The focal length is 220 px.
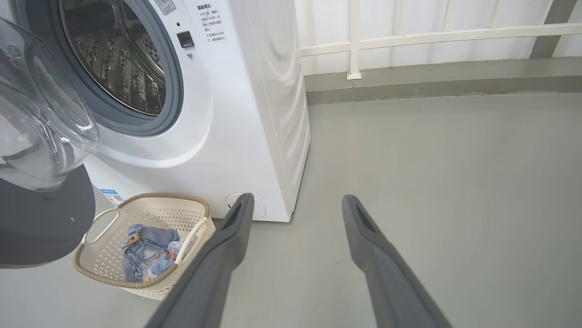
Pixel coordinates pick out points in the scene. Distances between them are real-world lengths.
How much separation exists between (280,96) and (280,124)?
58 millimetres

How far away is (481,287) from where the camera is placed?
39.4 centimetres

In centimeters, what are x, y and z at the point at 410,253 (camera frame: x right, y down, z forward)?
(25.6, 19.5, 47.0)

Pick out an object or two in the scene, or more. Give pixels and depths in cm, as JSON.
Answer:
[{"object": "machine", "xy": [237, 114], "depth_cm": 38.4}]

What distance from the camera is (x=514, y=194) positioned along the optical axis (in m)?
0.524

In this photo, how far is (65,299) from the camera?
52.9cm

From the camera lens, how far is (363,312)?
40.5 centimetres

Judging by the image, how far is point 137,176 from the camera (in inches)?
22.43

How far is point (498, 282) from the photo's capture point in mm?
394

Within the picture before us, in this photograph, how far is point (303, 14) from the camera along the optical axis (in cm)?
97.7

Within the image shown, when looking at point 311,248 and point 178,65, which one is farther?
point 311,248

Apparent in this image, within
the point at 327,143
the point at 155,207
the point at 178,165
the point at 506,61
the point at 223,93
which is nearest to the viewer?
the point at 223,93

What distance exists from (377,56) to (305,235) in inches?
37.31

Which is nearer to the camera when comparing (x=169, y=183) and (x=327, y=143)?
(x=169, y=183)

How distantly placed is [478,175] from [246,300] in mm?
661

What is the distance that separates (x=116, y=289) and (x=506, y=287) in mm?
835

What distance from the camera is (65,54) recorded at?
44.7 cm

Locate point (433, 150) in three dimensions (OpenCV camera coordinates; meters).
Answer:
(0.452, -0.034, 0.696)
